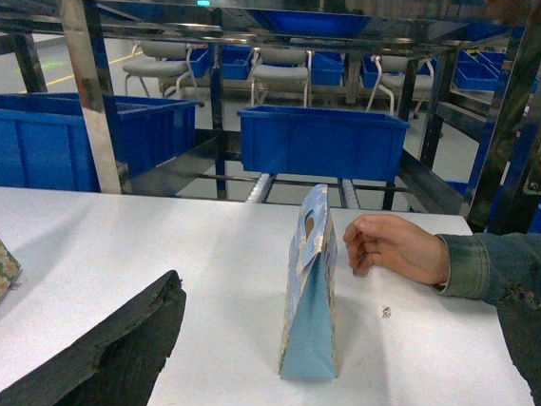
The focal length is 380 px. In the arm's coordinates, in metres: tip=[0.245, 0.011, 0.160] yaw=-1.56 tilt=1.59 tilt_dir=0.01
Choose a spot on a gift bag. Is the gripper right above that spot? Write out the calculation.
Gift bag: at (309, 332)
Spot straight below the gripper: below the picture
Error right in the picture: about -0.003 m
Error up in the picture: about 0.157 m
Picture right, in the arm's axes = (cos(yaw), sin(yaw)) = (cos(-1.56), sin(-1.56)) = (0.011, -1.000)
Picture up, in the arm's axes = (-sin(yaw), cos(yaw)) = (1.000, 0.011)
Move = error right * picture right + error up * picture up = -0.003 * (0.011, -1.000) + 0.157 * (1.000, 0.011) = (0.157, 0.005) m
Target = tip + move = (0.245, 0.011) + (0.157, 0.005) = (0.402, 0.016) m
Distance to move = sqrt(0.157^2 + 0.005^2) = 0.157 m
Lined up (within 0.02 m)? 0.157 >= 0.02, so no
